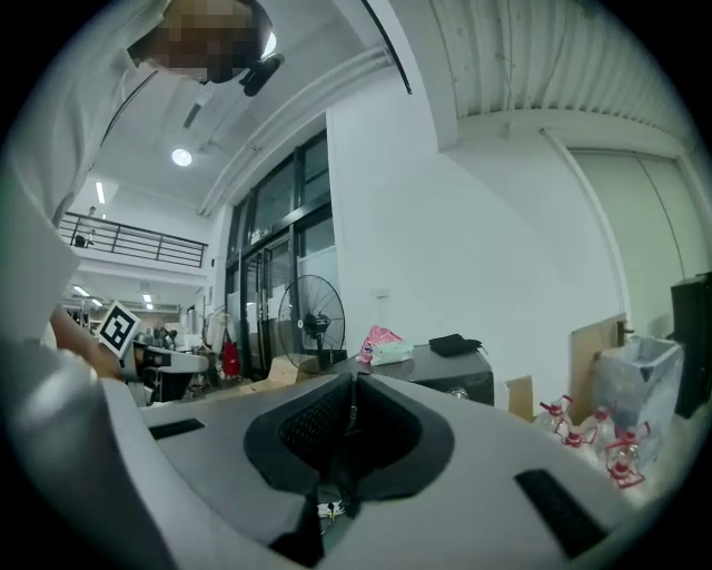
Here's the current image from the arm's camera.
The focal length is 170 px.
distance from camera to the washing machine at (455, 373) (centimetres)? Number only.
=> 40
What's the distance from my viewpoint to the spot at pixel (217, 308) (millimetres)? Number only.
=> 3042
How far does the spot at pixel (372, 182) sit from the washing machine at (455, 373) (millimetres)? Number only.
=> 1696
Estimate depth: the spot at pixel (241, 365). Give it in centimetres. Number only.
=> 278
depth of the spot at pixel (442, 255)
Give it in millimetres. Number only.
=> 1148
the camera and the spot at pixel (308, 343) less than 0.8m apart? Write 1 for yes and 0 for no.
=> 0
